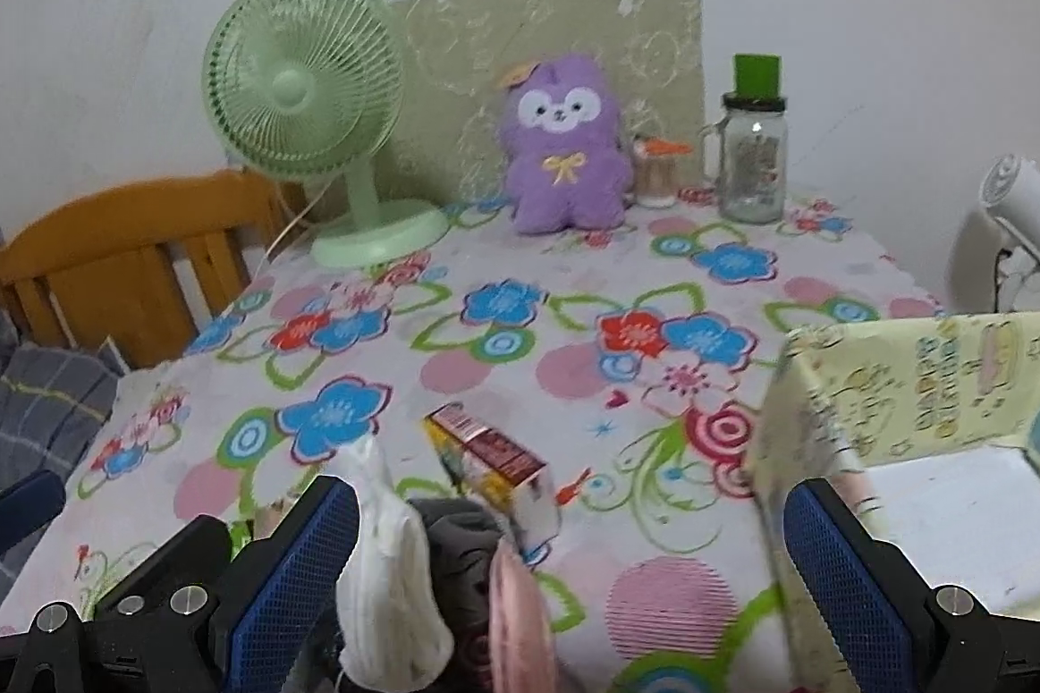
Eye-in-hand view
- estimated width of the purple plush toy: 12.4 cm
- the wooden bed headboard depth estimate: 70.7 cm
